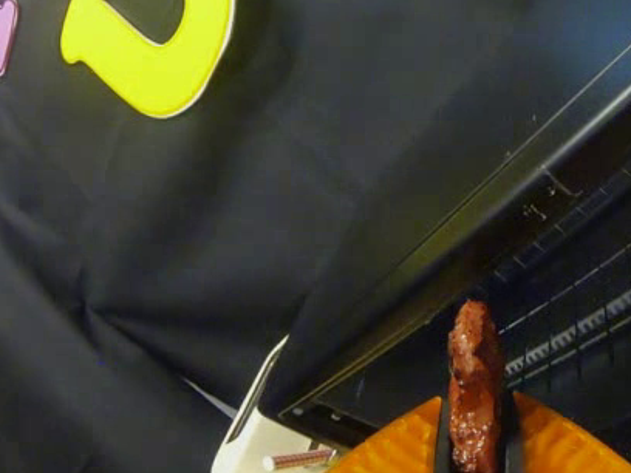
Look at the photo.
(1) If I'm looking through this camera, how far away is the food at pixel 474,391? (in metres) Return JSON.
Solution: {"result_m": 0.11}
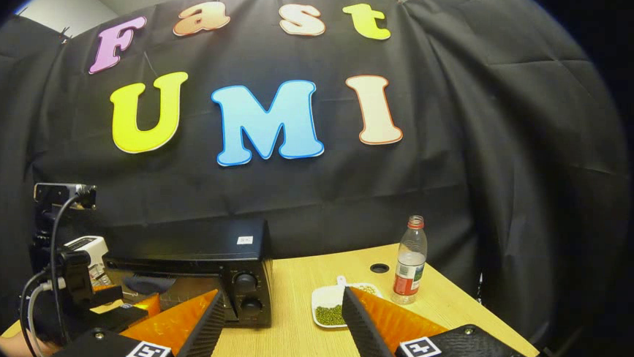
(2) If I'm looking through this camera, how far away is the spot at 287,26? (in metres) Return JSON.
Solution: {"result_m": 0.74}
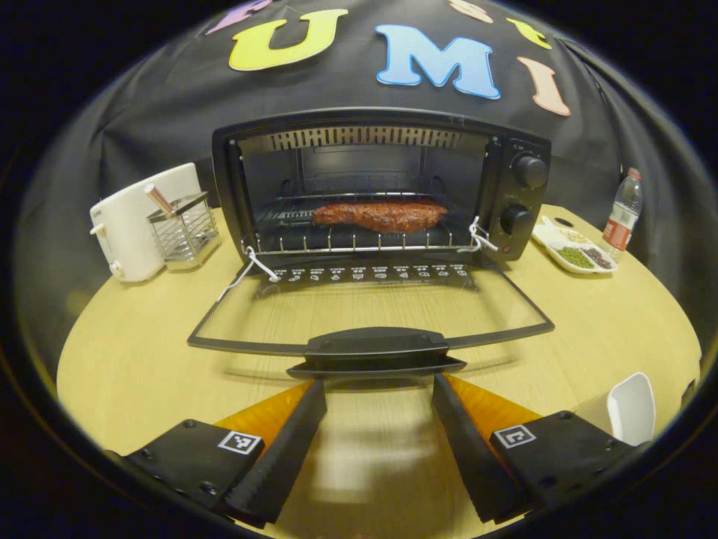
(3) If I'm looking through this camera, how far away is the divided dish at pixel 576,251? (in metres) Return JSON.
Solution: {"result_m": 0.29}
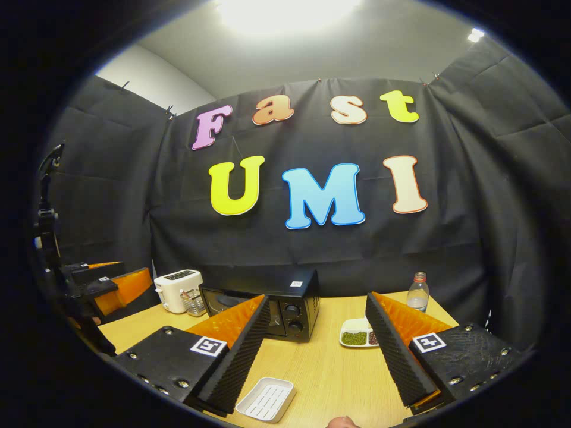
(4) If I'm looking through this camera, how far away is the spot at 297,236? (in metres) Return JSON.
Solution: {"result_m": 0.81}
